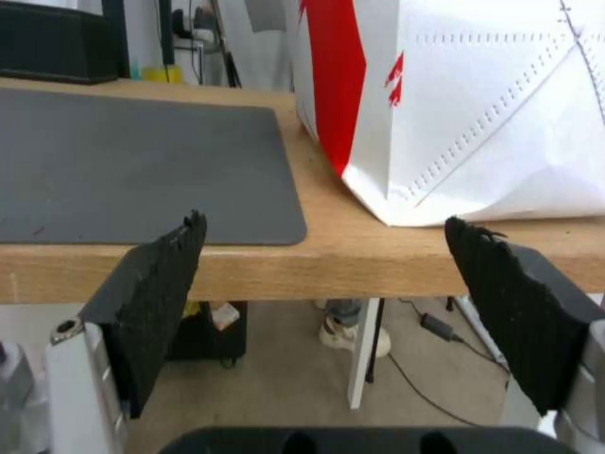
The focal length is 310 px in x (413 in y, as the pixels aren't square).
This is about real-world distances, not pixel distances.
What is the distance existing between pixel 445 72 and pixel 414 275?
89mm

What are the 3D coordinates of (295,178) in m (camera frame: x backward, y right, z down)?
(-0.258, -0.005, -0.031)

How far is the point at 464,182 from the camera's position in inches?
7.58

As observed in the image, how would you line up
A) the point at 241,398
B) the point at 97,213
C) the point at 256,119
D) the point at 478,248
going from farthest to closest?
1. the point at 241,398
2. the point at 256,119
3. the point at 97,213
4. the point at 478,248

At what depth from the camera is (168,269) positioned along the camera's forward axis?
3.77 inches

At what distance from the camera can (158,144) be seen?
0.994ft

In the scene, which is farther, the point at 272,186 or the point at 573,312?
the point at 272,186

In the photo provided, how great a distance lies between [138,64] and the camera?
94.8 cm

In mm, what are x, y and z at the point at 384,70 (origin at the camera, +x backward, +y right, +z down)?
(-185, 49, -70)

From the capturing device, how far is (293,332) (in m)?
1.356

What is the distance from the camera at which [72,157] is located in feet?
0.836

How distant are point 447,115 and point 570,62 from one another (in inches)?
2.87

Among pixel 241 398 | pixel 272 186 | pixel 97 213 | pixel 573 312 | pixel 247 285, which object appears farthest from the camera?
pixel 241 398

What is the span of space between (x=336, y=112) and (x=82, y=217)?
17.0cm

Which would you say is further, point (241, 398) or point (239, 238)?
point (241, 398)

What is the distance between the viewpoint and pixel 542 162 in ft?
0.635

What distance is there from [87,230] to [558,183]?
0.286 m

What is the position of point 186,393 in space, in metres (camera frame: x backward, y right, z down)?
(-1.078, -0.396, 0.430)

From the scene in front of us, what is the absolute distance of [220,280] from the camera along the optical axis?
0.159m

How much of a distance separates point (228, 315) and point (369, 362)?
54.8 centimetres

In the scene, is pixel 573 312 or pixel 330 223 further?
pixel 330 223

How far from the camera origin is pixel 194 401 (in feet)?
3.465

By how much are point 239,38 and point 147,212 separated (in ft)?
8.024
